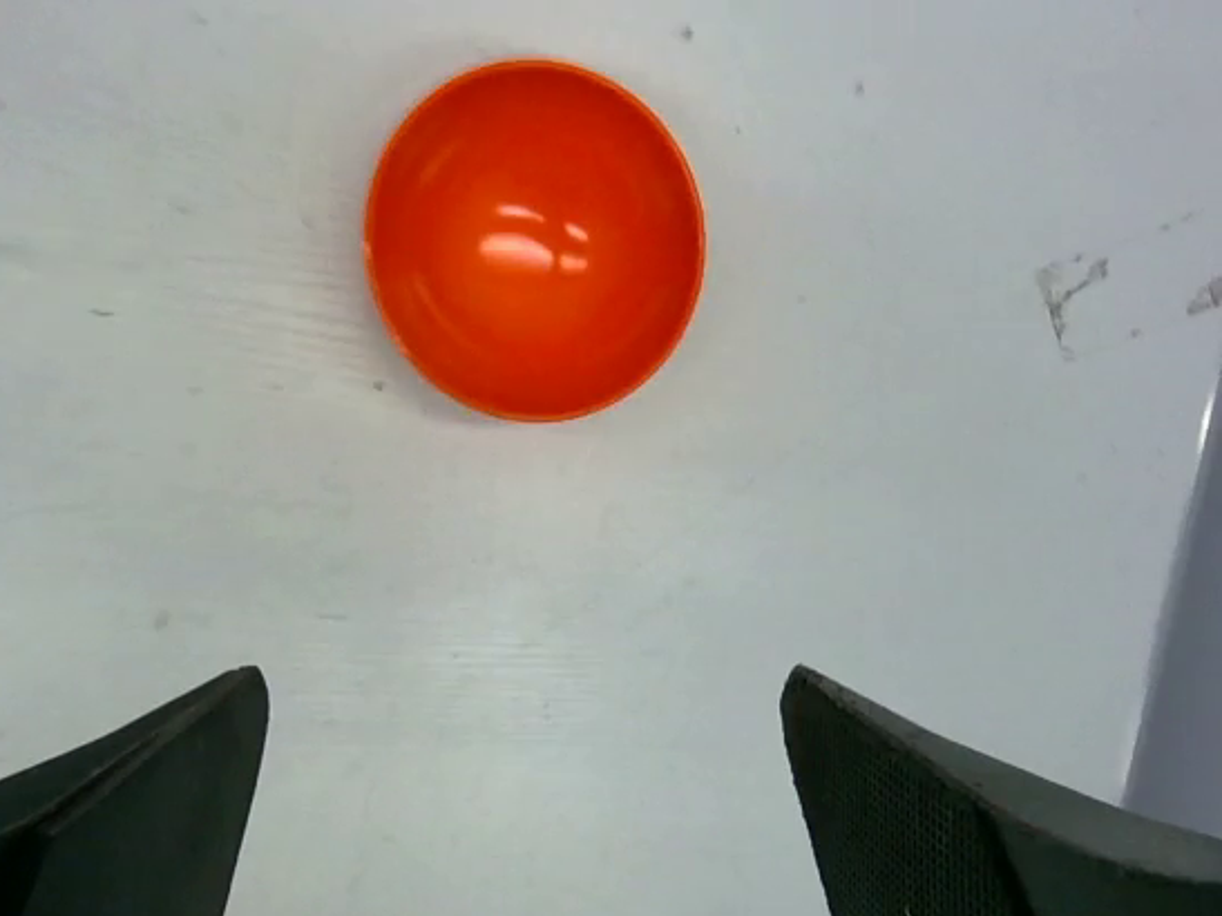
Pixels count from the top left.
[request] Would the orange bowl at (535, 229) make it through a 230mm-wide passage?
A. Yes B. No
[reply] A
